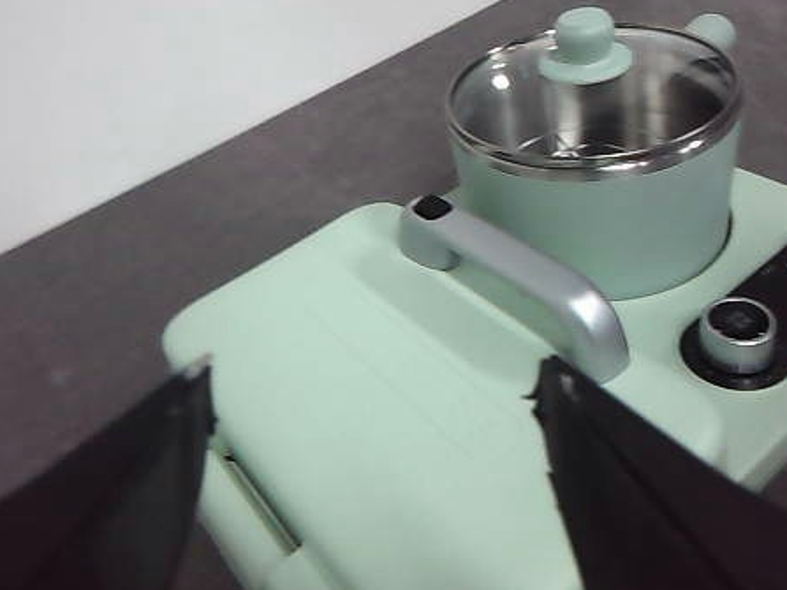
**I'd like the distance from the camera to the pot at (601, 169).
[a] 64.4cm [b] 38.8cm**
[b] 38.8cm

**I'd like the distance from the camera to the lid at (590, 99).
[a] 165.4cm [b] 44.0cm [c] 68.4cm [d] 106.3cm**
[b] 44.0cm

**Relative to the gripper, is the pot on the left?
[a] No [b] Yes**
[a] No

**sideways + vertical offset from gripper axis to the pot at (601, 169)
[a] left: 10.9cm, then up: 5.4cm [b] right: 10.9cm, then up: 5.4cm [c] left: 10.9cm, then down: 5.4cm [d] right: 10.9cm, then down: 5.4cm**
[d] right: 10.9cm, then down: 5.4cm

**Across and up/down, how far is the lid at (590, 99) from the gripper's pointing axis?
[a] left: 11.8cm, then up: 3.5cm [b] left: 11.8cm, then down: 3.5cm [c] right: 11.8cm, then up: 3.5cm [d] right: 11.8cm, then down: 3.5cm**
[d] right: 11.8cm, then down: 3.5cm

